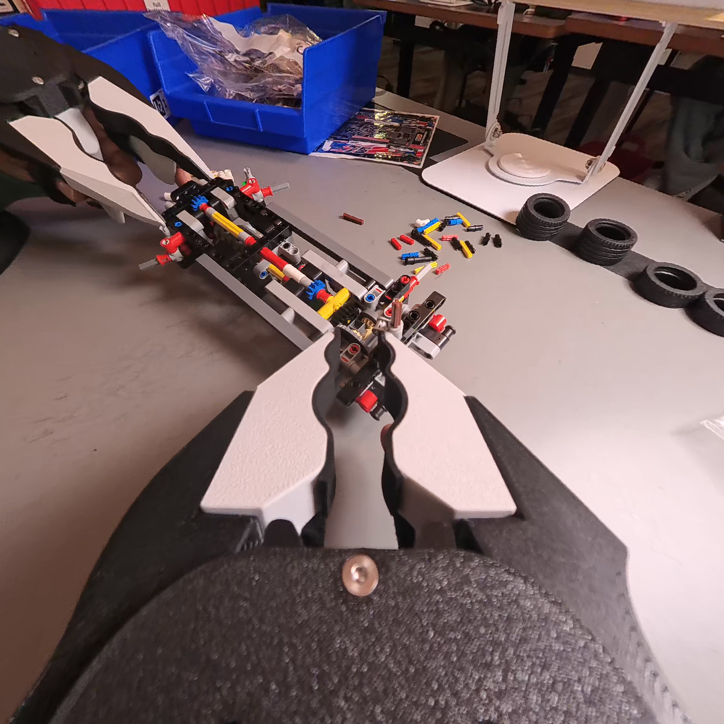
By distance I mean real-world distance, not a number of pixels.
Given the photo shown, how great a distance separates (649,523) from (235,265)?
0.925 ft

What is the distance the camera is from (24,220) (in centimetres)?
31.5

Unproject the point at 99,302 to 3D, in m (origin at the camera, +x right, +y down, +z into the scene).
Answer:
(-0.215, -0.049, 0.248)

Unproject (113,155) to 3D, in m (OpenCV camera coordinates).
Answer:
(-0.214, -0.177, 0.261)

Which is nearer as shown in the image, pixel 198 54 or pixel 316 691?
pixel 316 691

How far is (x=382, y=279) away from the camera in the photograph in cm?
19.0

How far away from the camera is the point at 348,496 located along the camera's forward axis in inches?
6.50

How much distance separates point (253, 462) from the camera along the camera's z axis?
2.86 inches

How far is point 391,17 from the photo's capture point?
1.664m

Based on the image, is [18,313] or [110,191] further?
[18,313]

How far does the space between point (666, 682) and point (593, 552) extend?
144mm

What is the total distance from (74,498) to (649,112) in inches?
124.62

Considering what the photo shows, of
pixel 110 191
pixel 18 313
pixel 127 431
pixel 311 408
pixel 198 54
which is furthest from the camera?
pixel 198 54

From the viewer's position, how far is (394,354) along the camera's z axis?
115mm

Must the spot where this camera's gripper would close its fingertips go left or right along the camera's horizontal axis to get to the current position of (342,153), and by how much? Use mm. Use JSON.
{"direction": "left", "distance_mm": 27}

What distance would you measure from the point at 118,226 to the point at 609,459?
18.07 inches

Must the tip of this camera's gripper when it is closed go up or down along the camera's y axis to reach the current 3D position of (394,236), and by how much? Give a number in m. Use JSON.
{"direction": "up", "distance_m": 0.111}

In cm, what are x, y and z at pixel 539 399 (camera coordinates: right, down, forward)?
(11.7, 2.5, 20.0)

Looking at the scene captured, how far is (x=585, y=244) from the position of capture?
28.0cm

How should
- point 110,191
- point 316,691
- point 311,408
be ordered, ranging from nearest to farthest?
point 316,691, point 311,408, point 110,191

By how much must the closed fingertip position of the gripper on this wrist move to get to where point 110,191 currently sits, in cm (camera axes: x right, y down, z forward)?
(-17.4, -10.4, 5.8)

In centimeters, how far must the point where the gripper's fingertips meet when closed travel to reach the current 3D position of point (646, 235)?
35.2

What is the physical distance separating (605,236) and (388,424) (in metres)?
0.260

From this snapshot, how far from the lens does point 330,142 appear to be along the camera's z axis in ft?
1.430

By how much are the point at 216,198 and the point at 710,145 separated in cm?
216.3

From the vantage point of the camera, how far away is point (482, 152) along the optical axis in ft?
1.358

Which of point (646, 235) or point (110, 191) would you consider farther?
point (646, 235)
